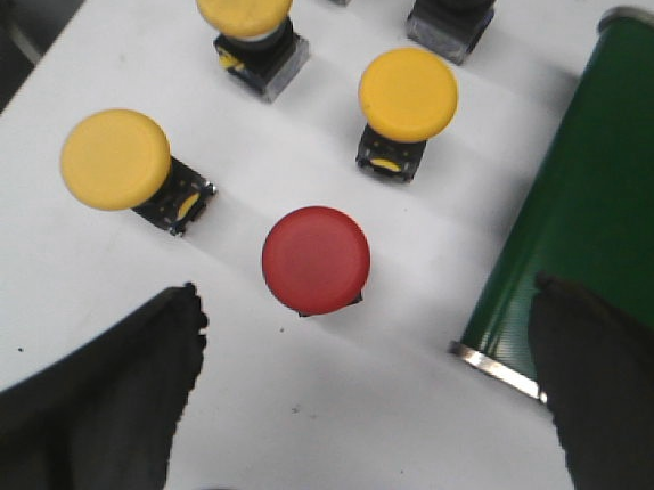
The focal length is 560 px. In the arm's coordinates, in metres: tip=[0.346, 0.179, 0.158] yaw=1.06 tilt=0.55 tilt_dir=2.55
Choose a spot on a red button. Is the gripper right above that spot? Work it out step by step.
Red button: at (315, 261)
Spot straight below the gripper: (337, 324)
Gap right in the picture: about -0.012 m
Gap up in the picture: about 0.023 m
Picture right, in the arm's axes = (cos(yaw), sin(yaw)) = (cos(1.06), sin(1.06)) = (0.489, 0.872)
Picture up, in the arm's axes = (-sin(yaw), cos(yaw)) = (-0.872, 0.489)
Move = gap right * picture right + gap up * picture up = -0.012 * (0.489, 0.872) + 0.023 * (-0.872, 0.489) = (-0.026, 0.001) m
Target = tip + move = (0.346, 0.179) + (-0.026, 0.001) = (0.320, 0.180) m
Distance to move = sqrt((-0.026)^2 + 0.001^2) = 0.026 m
Lined up (within 0.02 m)? 0.026 >= 0.02, so no
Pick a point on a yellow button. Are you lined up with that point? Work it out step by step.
Yellow button: at (115, 154)
Spot straight below the gripper: (337, 324)
Gap right in the picture: about -0.085 m
Gap up in the picture: about 0.060 m
Picture right, in the arm's axes = (cos(yaw), sin(yaw)) = (cos(1.06), sin(1.06)) = (0.489, 0.872)
Picture up, in the arm's axes = (-sin(yaw), cos(yaw)) = (-0.872, 0.489)
Move = gap right * picture right + gap up * picture up = -0.085 * (0.489, 0.872) + 0.060 * (-0.872, 0.489) = (-0.094, -0.045) m
Target = tip + move = (0.346, 0.179) + (-0.094, -0.045) = (0.252, 0.134) m
Distance to move = sqrt((-0.094)^2 + (-0.045)^2) = 0.104 m
Lined up (within 0.02 m)? 0.104 >= 0.02, so no
